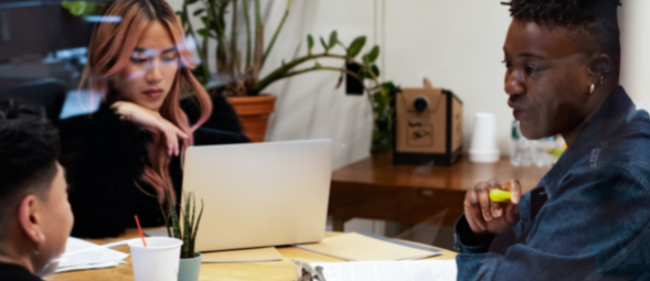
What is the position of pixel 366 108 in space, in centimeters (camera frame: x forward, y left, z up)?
(257, -15, 12)

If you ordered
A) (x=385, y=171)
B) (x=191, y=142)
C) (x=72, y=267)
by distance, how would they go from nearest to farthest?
(x=72, y=267), (x=191, y=142), (x=385, y=171)

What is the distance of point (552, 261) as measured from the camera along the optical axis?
3.46 ft

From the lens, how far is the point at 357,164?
2424 millimetres

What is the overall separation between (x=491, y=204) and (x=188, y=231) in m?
0.56

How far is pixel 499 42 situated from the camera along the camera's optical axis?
85.6 inches

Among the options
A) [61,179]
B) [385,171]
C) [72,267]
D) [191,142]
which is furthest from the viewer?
[385,171]

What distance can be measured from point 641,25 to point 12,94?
3.29ft

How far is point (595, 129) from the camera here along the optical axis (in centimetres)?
109

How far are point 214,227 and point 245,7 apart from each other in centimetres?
112

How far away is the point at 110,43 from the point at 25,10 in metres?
0.38

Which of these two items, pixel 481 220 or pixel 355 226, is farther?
pixel 355 226

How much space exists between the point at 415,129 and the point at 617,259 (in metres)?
1.37

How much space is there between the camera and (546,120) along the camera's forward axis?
1157mm

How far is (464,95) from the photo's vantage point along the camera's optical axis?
2454 mm

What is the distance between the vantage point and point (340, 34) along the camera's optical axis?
8.33ft

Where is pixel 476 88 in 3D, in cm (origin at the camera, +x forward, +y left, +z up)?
(243, -52, 18)

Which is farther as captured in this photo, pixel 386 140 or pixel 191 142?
pixel 386 140

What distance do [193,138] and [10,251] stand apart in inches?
45.2

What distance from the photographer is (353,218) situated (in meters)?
2.25

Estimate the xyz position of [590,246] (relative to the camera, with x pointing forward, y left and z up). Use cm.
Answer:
(104, -39, -16)

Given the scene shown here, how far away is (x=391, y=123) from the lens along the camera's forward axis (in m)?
2.45

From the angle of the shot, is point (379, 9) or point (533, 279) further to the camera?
point (379, 9)
